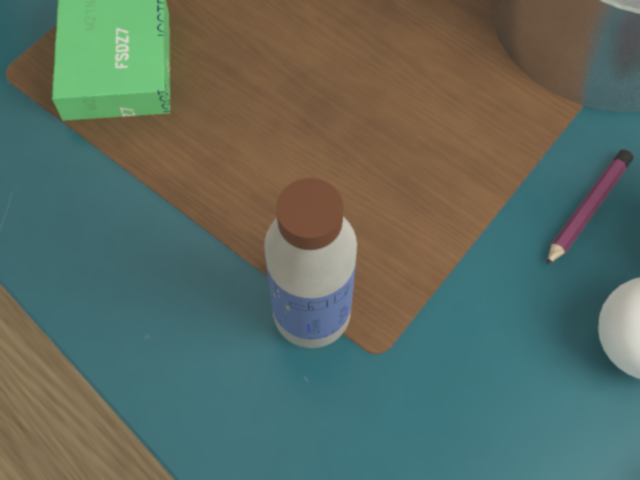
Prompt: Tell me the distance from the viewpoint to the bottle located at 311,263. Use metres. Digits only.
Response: 0.397

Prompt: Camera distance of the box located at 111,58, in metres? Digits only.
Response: 0.546

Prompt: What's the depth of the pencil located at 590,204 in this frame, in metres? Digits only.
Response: 0.523

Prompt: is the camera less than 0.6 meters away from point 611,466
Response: yes

